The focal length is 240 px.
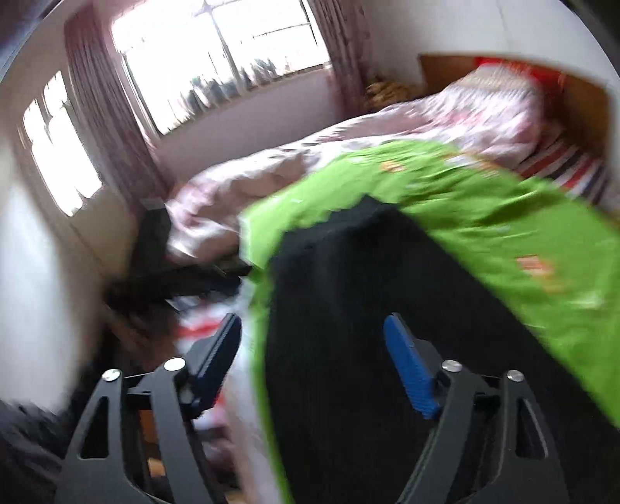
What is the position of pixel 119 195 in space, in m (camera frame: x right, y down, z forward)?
(-1.486, -0.486, 1.374)

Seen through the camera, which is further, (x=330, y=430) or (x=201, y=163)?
(x=201, y=163)

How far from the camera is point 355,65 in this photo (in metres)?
1.483

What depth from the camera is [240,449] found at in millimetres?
150

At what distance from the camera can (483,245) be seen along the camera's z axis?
0.228m

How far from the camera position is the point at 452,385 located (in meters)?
0.061

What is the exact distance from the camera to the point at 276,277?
27.6 centimetres

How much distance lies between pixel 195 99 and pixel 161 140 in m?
0.448

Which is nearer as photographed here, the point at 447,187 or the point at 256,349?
the point at 256,349

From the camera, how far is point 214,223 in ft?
2.210

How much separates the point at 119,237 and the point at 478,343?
1.888 metres

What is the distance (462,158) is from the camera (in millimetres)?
342

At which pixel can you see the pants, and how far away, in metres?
(349, 310), 0.211 metres

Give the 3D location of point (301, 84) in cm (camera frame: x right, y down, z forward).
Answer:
(-7.9, -146.1, 164.2)

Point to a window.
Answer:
(216,66)

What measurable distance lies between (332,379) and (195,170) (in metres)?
2.087

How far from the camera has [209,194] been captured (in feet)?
2.282

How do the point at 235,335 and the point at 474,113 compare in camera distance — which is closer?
the point at 235,335

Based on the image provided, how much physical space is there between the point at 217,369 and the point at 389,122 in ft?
3.869
